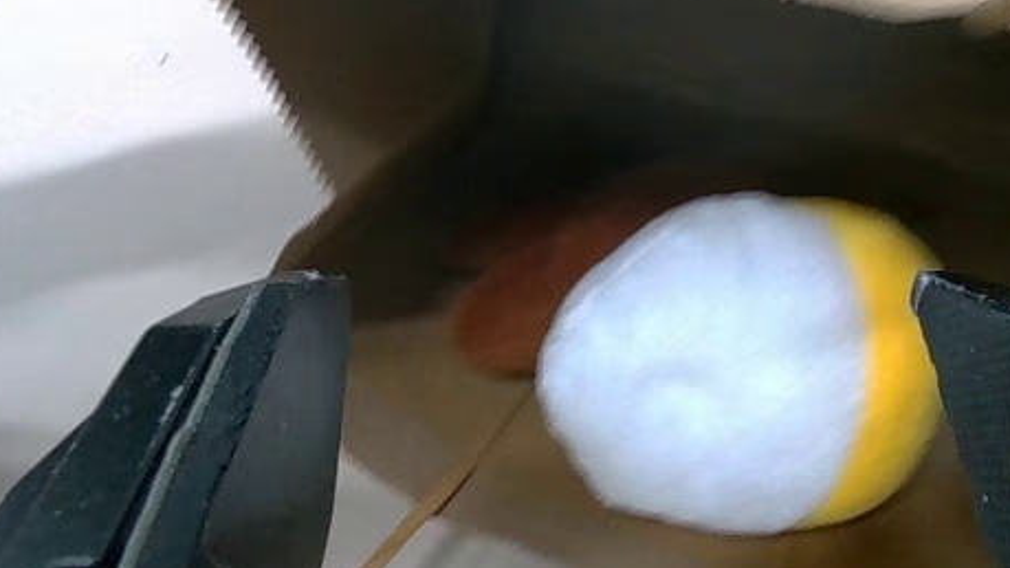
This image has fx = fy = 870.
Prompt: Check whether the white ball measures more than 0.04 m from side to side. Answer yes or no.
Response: Yes

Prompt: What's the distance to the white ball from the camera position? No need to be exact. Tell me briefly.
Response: The white ball is at a depth of 0.15 m.

